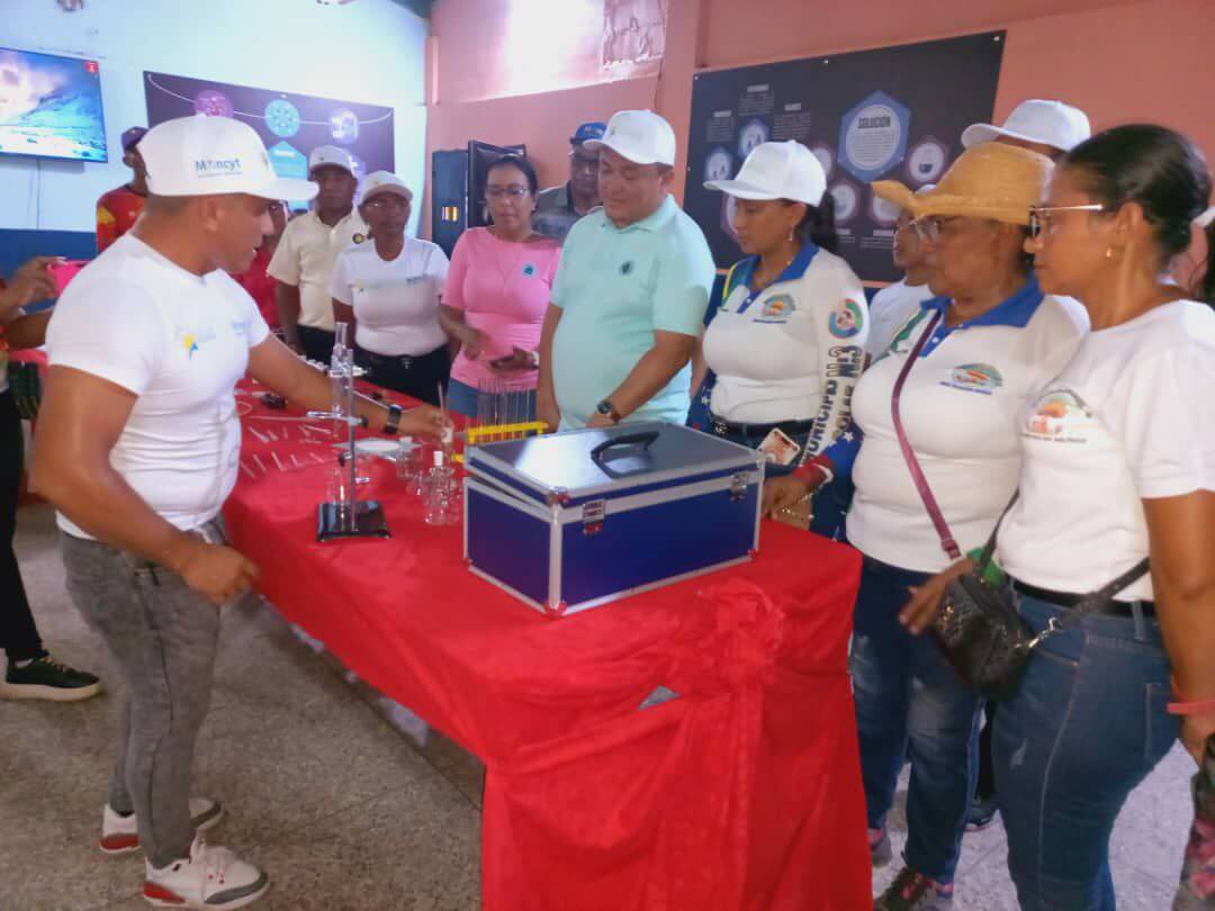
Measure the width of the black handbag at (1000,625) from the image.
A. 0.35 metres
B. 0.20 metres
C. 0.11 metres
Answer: B
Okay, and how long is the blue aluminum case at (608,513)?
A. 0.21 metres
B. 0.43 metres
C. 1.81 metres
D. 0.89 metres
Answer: B
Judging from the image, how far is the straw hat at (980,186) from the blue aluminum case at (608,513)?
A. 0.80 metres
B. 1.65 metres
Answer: A
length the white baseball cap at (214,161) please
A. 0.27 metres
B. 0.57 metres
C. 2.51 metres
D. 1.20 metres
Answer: A
